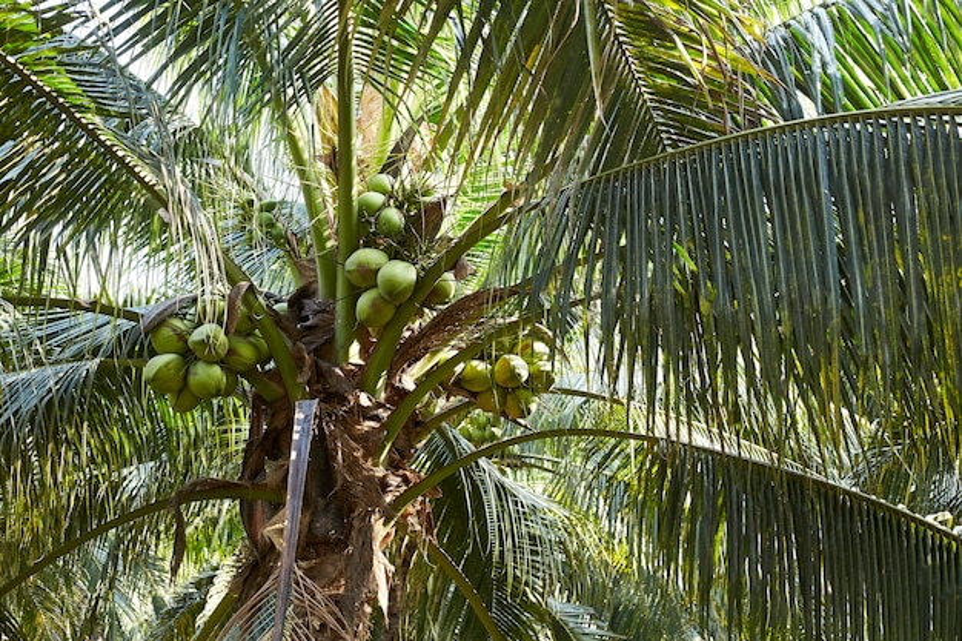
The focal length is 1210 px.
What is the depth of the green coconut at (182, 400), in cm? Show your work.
Opposite edges: (174, 411), (199, 398)
Physical size: about 7.2 cm
Size in the image = sqrt((199 - 174)^2 + (411 - 398)^2) = 28 px
Depth = focal length * physical size / size in the image = 1210 * 7.2 / 28 = 311.1 cm
